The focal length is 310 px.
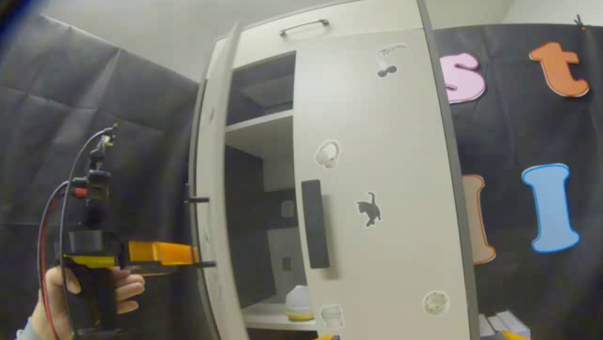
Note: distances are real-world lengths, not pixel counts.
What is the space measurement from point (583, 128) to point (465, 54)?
20.60 inches

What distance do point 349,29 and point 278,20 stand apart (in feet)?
0.69

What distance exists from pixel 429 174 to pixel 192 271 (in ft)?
2.77

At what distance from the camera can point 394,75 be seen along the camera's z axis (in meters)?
0.51

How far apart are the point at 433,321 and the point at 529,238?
582mm

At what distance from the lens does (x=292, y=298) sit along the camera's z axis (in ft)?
1.76

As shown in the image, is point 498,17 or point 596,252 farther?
point 498,17

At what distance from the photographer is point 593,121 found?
629 mm

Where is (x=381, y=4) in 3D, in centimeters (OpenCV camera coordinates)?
(13.7, -44.3, 58.8)

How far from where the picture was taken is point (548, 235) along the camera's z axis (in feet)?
2.17

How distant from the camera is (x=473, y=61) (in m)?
0.89

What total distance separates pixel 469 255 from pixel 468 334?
0.16m

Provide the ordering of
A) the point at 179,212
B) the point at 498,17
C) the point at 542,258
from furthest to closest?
the point at 498,17 > the point at 179,212 > the point at 542,258

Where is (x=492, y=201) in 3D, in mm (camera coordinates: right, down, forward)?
(582, 101, 777)

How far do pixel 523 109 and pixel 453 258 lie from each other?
728 millimetres

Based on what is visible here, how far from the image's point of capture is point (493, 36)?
87.1cm

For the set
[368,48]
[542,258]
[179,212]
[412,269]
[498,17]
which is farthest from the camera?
[498,17]

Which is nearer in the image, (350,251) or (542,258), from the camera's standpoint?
(350,251)

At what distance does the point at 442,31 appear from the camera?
983mm

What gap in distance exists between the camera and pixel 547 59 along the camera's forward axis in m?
0.75

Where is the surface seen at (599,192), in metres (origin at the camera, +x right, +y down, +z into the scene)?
(0.905, 0.041, 0.584)

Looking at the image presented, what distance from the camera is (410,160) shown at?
45.9 cm

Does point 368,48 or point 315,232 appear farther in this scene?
point 368,48
